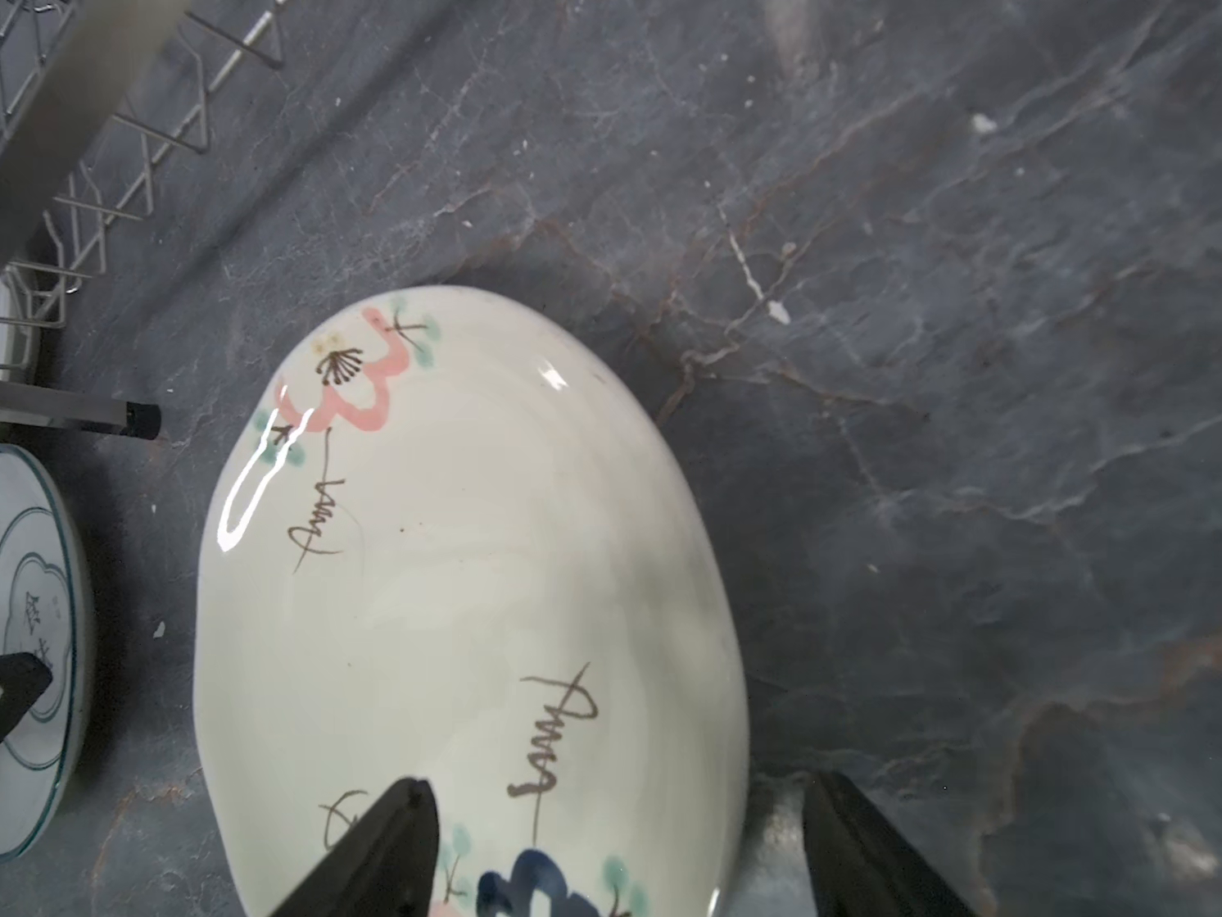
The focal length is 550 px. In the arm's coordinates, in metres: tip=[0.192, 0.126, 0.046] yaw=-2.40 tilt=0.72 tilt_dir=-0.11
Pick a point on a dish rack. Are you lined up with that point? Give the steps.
Dish rack: at (70, 56)
Going straight down, the gripper lands at: (679, 741)
Offset right in the picture ≈ -0.099 m
Offset up in the picture ≈ 0.134 m
Picture right, in the arm's axes = (cos(yaw), sin(yaw)) = (cos(-2.40), sin(-2.40)) = (-0.737, -0.675)
Picture up, in the arm's axes = (-sin(yaw), cos(yaw)) = (0.675, -0.737)
Move = offset right * picture right + offset up * picture up = -0.099 * (-0.737, -0.675) + 0.134 * (0.675, -0.737) = (0.163, -0.032) m
Goal = tip + move = (0.192, 0.126) + (0.163, -0.032) = (0.355, 0.094) m
Distance to move = sqrt(0.163^2 + (-0.032)^2) = 0.166 m
Lined up (within 0.02 m)? 0.166 >= 0.02, so no
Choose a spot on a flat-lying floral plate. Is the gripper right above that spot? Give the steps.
Flat-lying floral plate: at (463, 606)
Going straight down, the gripper lands at: (679, 741)
Offset right in the picture ≈ -0.069 m
Offset up in the picture ≈ 0.022 m
Picture right, in the arm's axes = (cos(yaw), sin(yaw)) = (cos(-2.40), sin(-2.40)) = (-0.737, -0.675)
Picture up, in the arm's axes = (-sin(yaw), cos(yaw)) = (0.675, -0.737)
Move = offset right * picture right + offset up * picture up = -0.069 * (-0.737, -0.675) + 0.022 * (0.675, -0.737) = (0.066, 0.030) m
Goal = tip + move = (0.192, 0.126) + (0.066, 0.030) = (0.258, 0.156) m
Distance to move = sqrt(0.066^2 + 0.030^2) = 0.072 m
Lined up (within 0.02 m)? 0.072 >= 0.02, so no
